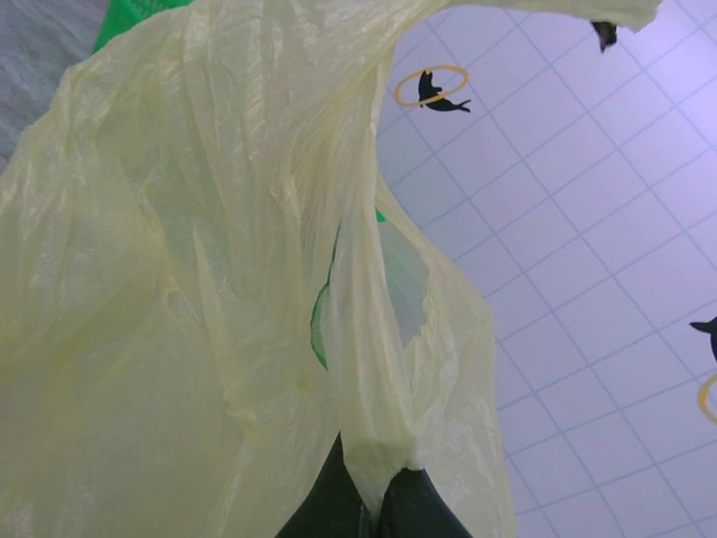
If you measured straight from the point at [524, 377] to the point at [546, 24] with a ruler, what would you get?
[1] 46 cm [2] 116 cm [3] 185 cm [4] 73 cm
1
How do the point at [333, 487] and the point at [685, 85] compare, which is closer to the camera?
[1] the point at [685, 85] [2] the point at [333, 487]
2
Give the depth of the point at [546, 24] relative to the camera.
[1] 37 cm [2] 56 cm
2
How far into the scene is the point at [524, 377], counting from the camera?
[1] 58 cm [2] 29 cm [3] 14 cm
1
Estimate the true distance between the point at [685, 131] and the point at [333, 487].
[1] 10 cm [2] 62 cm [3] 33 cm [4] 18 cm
2
